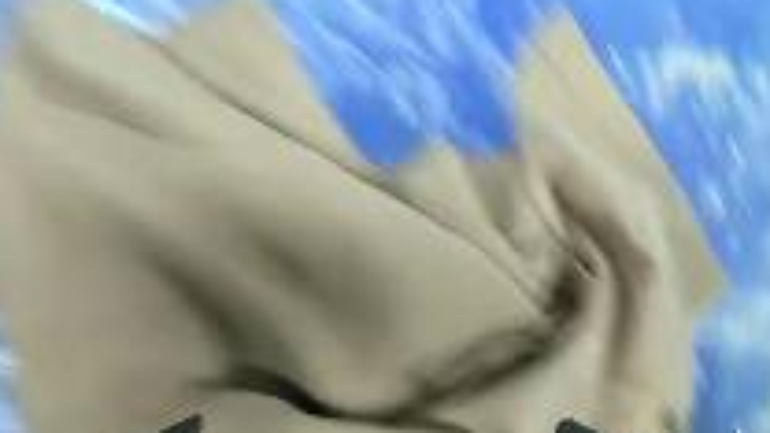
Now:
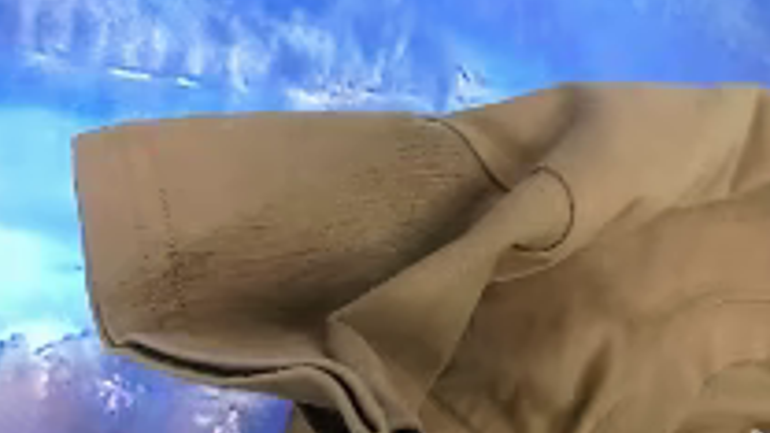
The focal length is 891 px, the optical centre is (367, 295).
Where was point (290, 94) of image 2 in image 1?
out of view
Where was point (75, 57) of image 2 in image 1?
out of view
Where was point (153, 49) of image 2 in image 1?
out of view
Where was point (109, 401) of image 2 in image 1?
out of view
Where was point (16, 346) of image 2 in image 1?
out of view
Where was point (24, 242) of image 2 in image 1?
out of view
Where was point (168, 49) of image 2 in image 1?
out of view
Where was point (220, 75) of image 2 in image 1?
out of view
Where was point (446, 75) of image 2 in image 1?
out of view
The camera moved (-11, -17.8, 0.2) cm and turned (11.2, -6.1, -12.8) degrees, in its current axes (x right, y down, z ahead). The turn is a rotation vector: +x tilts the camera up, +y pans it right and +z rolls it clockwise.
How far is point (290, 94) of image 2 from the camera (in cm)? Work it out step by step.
Same point in image 1: out of view, so can't triangulate
Depth by eye ≈ 28.1 cm
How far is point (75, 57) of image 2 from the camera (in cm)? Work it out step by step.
Same point in image 1: out of view, so can't triangulate
Depth by eye ≈ 25.7 cm
